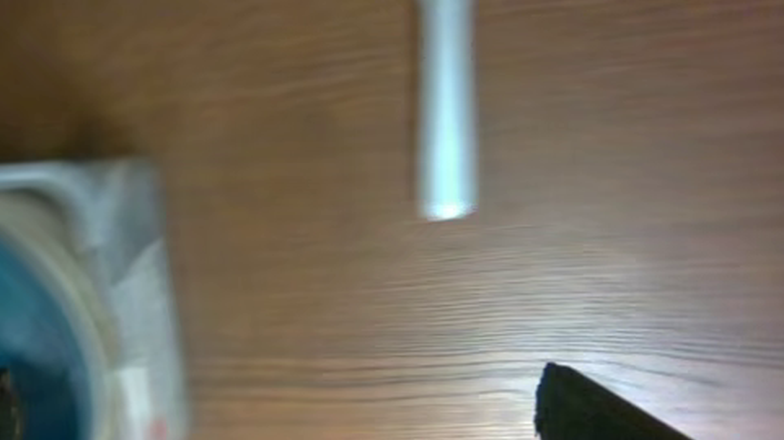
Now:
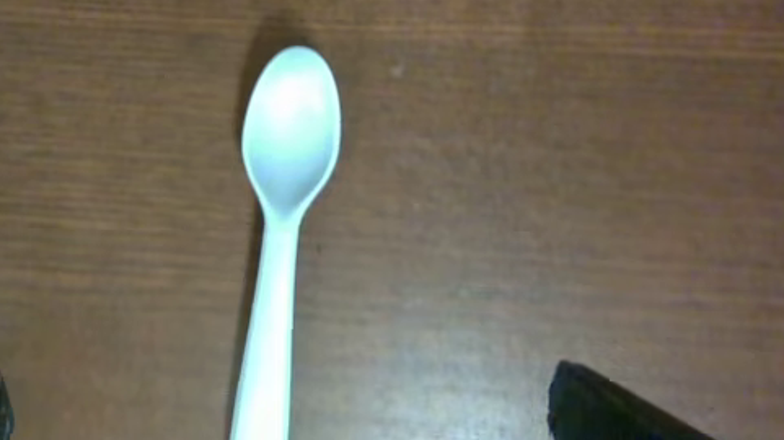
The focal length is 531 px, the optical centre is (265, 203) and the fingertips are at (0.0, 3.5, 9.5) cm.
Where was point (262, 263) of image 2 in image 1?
[431, 37]
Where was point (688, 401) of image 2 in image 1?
out of view
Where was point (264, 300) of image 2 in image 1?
[436, 72]
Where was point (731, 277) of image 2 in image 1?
out of view
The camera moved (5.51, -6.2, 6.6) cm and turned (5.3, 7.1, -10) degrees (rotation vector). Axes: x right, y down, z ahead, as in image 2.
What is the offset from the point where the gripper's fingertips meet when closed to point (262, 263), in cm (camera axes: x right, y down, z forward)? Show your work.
Same point in image 1: (431, 37)
Lens distortion: small
With the camera's turn undone = (431, 37) rotated by (-5.3, -7.1, 10) degrees = (379, 118)
Shift in y = 118 - 263 = -145 px
Pixels from centre = 118 - 203 = -85 px
Depth = (focal length × move down - pixels from centre × move ahead) / shift = (531 × (-6.2) - (-85) × 6.6) / (-145) = (-3292.2 - (-561)) / (-145) = -2731.2 / (-145) = 18.8 cm
Right of the camera = (x - centre x) × depth / focal length = (262 - 265) × 18.8 / 531 = -0.1 cm
Down from the camera = (y - centre y) × depth / focal length = (263 - 203) × 18.8 / 531 = 2.1 cm
From the fingertips = (right, down, depth) - fingertips = (-0.1, 2.1, 18.8) - (0.0, 3.5, 9.5) = (-0.1, -1.4, 9.3) cm
Between the fingers? no
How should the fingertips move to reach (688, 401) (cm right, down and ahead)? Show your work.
Same point in image 1: out of view, so can't triangulate
Depth by eye ≈ 20.0 cm
Right of the camera ≈ 16.2 cm
Down from the camera ≈ 7.6 cm
From the fingertips = (right, down, depth) - fingertips = (16.2, 7.6, 20.0) - (0.0, 3.5, 9.5) = (16.2, 4.1, 10.5) cm
Between the fingers? no
